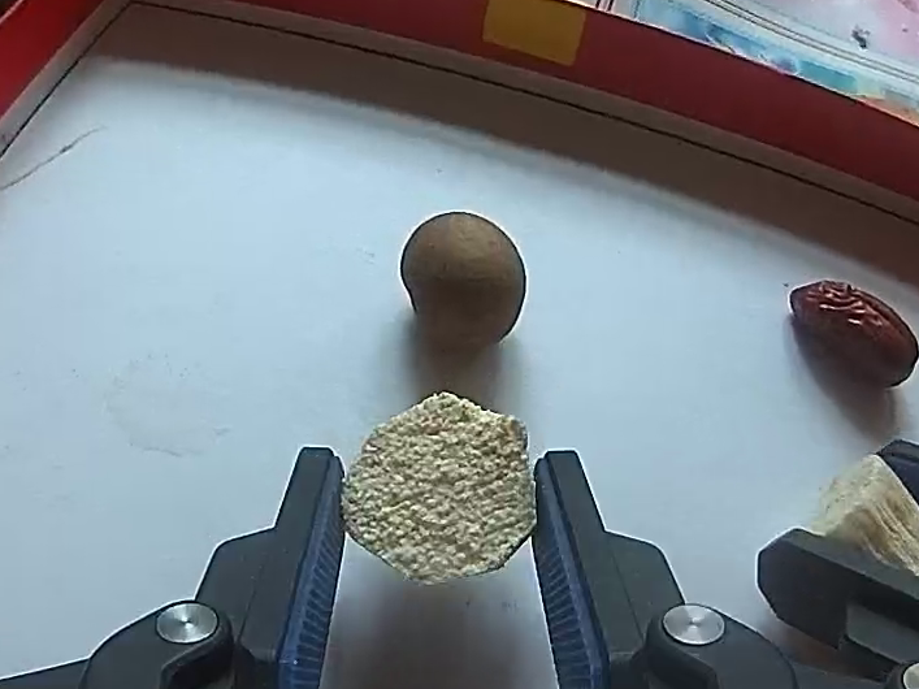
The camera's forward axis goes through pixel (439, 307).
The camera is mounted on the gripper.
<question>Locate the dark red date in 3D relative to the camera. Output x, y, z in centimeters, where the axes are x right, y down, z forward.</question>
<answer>(9.1, 1.0, 15.7)</answer>
